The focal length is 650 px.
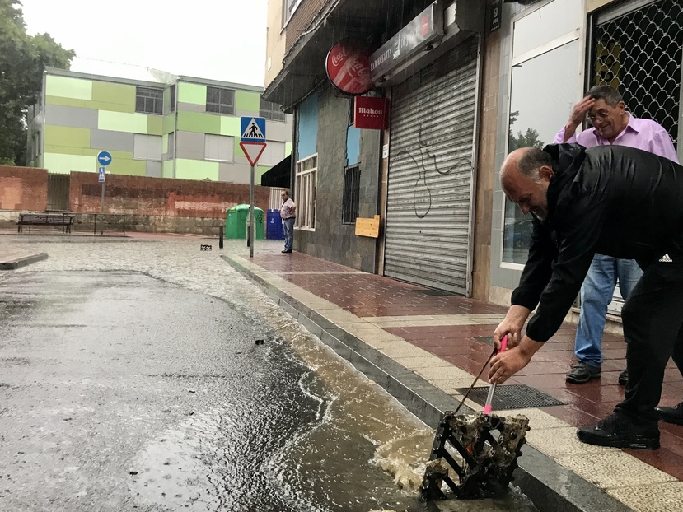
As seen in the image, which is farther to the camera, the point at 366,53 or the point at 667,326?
the point at 366,53

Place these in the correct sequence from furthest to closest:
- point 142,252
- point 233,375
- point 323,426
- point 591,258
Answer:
point 142,252
point 233,375
point 323,426
point 591,258

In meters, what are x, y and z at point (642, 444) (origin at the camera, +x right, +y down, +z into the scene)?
(1.47, 0.92, 3.15)

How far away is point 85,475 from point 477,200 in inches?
274

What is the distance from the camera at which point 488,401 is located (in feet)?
9.66

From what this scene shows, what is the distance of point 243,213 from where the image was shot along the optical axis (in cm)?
2747

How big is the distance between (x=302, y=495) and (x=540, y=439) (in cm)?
125

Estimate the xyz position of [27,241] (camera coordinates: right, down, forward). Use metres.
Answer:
(-10.02, -0.47, 21.10)

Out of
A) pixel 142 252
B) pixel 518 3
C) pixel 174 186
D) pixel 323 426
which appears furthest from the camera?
pixel 174 186

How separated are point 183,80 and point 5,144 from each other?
54.2 ft

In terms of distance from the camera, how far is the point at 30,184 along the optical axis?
29794mm

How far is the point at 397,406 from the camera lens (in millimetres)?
4251

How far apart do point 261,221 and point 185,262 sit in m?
13.9

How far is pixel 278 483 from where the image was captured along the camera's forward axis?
2948 millimetres

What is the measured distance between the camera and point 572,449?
3.13 meters

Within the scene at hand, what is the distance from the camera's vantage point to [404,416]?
402cm

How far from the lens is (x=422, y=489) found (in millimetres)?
2797

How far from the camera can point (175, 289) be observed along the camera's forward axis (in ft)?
32.9

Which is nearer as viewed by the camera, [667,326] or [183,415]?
[667,326]

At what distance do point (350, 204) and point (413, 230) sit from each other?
12.9 ft

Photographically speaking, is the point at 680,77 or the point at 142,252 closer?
the point at 680,77

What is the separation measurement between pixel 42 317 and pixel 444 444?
18.9ft

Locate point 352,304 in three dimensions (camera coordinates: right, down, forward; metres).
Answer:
(0.14, 0.61, 8.30)
